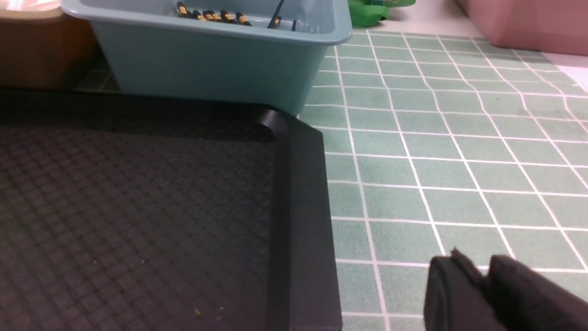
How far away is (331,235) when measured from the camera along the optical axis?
26.8cm

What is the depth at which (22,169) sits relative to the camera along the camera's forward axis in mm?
338

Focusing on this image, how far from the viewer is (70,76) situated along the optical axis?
1.413ft

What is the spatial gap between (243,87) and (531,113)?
30.9cm

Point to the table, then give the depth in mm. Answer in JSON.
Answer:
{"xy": [452, 159], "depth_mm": 394}

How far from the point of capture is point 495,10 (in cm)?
60.9

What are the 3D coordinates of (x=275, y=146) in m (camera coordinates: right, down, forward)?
(-0.015, -0.017, 0.381)

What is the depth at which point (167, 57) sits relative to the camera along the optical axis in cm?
37.4

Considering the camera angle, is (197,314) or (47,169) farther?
(47,169)

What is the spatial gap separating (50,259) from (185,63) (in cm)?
18.5

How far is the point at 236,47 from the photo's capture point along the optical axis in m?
0.360

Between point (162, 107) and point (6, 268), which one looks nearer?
point (6, 268)

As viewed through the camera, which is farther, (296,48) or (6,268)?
(296,48)

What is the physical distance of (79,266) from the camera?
0.271 metres

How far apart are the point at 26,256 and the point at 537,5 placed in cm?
62.3

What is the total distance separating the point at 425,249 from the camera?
1.003 ft

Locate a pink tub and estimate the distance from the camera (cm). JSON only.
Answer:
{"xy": [535, 16], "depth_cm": 58.5}

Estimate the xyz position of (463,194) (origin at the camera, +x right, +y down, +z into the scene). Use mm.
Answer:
(137, 23, 356)

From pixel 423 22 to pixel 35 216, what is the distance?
0.587 metres
